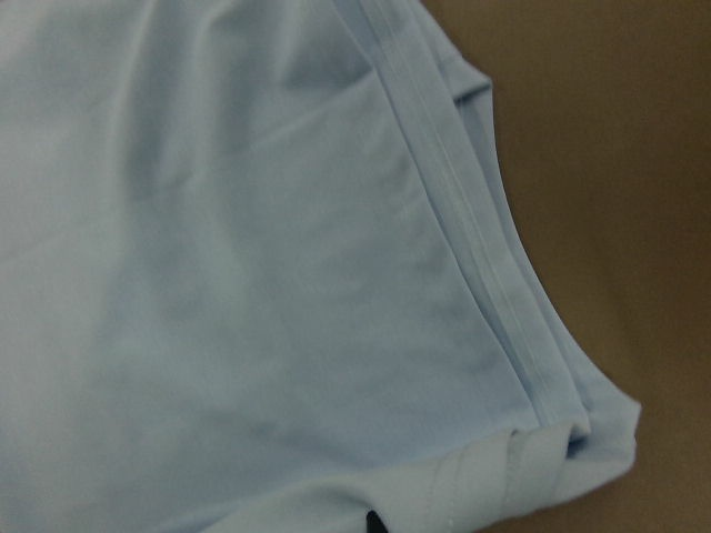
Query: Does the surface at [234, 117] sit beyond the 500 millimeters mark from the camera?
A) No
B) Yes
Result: A
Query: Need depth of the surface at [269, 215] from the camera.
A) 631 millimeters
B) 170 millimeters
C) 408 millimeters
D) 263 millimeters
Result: D
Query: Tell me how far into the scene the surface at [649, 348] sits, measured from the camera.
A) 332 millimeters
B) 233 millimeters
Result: B
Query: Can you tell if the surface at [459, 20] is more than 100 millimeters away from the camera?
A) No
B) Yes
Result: B
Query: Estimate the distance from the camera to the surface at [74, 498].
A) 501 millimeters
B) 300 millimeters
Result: B
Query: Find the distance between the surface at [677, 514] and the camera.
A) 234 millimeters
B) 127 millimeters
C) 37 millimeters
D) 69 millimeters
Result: A
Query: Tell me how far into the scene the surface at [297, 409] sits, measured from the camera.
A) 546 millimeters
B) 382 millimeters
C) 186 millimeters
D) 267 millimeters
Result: D
